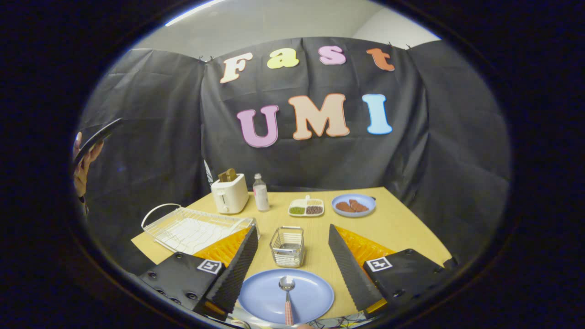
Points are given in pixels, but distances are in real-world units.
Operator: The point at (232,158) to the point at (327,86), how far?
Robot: Roughly 876mm
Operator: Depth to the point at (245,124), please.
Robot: Roughly 962mm
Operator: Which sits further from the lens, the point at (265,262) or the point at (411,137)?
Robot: The point at (411,137)
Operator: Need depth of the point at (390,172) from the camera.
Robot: Roughly 828mm
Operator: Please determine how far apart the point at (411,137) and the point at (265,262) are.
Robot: Roughly 1079mm
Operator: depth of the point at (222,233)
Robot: Roughly 467mm
